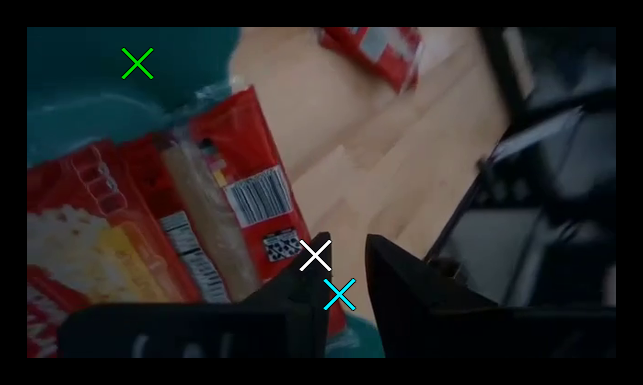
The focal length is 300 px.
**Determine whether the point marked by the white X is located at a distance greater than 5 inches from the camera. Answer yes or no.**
no

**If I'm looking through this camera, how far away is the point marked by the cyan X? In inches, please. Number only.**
12.2

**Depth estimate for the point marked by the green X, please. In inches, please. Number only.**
6.9

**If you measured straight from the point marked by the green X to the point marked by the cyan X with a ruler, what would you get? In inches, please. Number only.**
10.2

